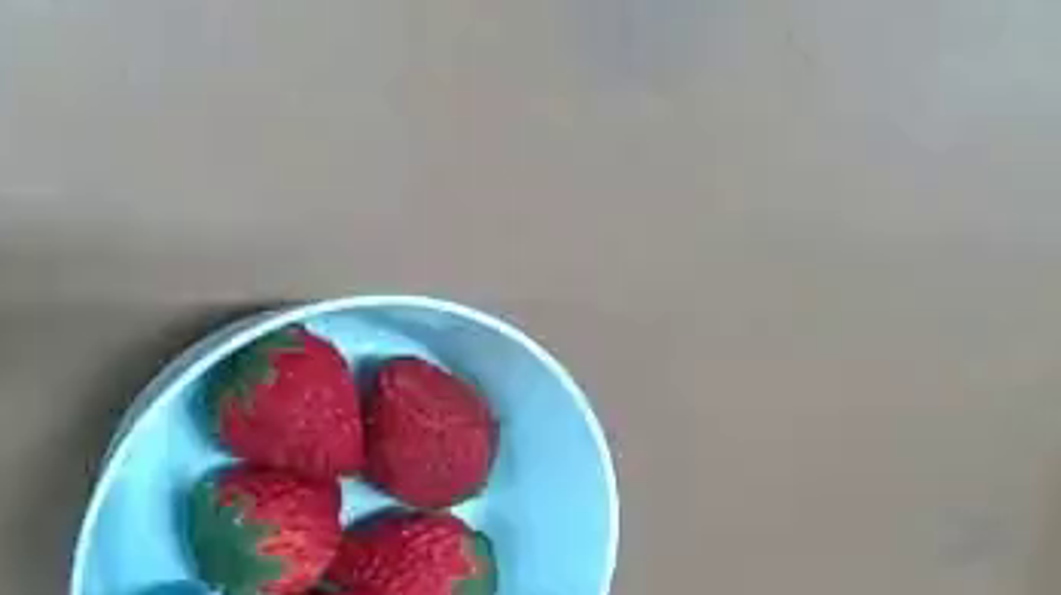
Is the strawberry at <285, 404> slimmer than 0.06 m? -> Yes.
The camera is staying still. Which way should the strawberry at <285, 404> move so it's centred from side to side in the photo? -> right
